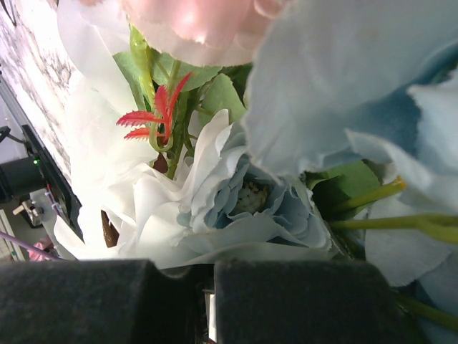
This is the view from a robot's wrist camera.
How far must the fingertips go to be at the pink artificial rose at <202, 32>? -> 11.3cm
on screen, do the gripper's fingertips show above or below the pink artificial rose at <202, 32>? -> below
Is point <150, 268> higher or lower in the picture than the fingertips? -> lower
